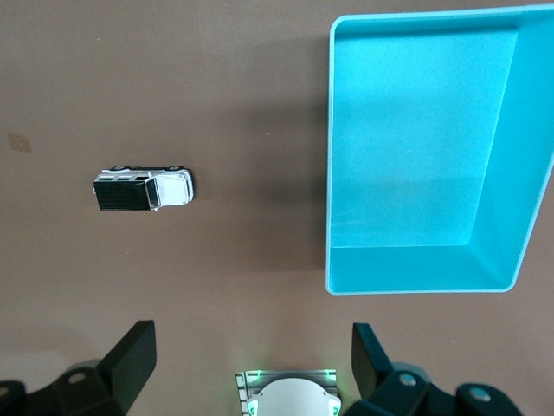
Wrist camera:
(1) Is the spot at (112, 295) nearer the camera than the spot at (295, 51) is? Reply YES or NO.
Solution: NO
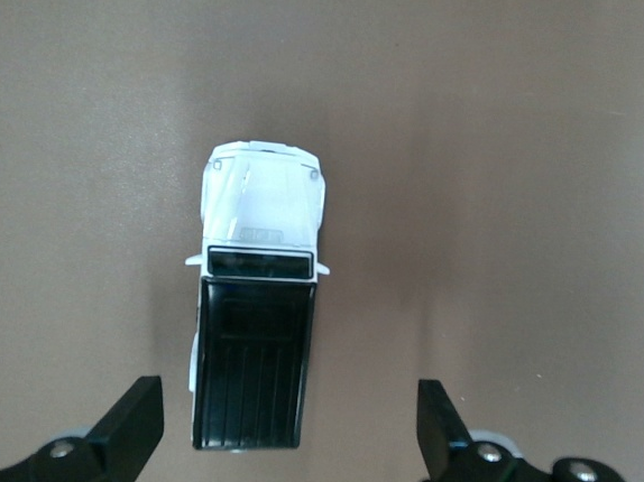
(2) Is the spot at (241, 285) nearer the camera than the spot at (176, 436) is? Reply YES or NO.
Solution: YES
